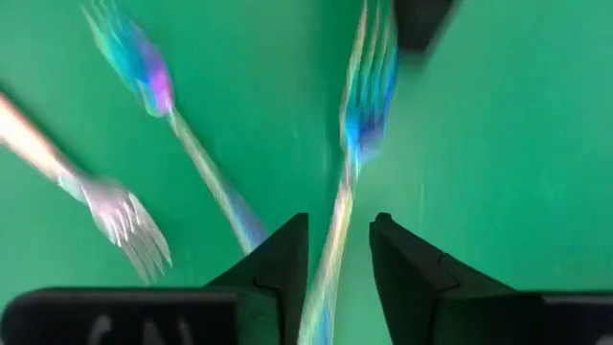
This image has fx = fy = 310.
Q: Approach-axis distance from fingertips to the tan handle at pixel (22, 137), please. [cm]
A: 8.7cm
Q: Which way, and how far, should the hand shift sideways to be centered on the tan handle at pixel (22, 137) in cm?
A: Left 18.6cm
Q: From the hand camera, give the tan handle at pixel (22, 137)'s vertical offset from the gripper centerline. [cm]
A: Up 1.1cm
